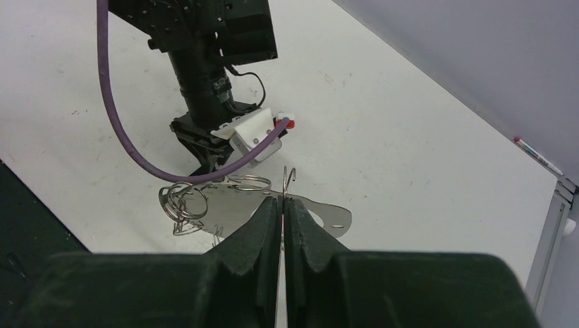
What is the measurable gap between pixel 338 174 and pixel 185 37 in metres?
0.332

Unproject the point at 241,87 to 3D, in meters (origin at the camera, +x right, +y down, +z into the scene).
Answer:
(-0.084, -0.140, 0.542)

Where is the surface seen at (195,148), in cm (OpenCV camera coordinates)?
(-12.0, -1.9, 38.8)

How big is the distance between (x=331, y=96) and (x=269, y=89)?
124 mm

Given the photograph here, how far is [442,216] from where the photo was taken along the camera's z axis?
52.9 cm

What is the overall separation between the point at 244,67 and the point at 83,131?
0.287 metres

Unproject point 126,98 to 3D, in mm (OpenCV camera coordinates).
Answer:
(-260, -105, 476)

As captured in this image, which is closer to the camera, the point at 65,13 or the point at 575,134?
the point at 65,13

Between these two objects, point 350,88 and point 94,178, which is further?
point 350,88

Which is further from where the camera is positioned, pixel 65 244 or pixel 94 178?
pixel 94 178

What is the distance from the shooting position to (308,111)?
0.555 meters

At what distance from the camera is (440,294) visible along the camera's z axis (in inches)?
1.18

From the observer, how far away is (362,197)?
507 mm

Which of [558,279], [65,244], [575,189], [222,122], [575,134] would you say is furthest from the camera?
[575,189]

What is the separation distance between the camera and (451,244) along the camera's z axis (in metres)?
0.510

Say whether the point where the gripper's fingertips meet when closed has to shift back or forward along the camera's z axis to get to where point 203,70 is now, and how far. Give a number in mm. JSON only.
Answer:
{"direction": "forward", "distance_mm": 167}

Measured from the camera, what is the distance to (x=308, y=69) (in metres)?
0.600

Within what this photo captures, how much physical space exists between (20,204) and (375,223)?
506 mm

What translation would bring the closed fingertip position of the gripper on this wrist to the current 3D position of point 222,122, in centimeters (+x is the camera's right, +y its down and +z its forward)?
(-7.3, -6.6, 19.9)

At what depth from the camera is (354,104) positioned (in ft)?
1.938

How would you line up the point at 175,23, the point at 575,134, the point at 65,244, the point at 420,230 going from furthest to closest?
1. the point at 575,134
2. the point at 420,230
3. the point at 65,244
4. the point at 175,23

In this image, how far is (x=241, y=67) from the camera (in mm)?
561

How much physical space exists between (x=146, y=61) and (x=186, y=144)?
0.220m

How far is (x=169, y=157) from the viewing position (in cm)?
45.3

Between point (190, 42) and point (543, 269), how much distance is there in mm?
704

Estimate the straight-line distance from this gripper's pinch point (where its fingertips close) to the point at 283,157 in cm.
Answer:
35.3

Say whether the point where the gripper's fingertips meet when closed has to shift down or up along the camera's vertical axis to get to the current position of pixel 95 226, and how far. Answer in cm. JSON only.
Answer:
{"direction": "down", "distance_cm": 6.5}
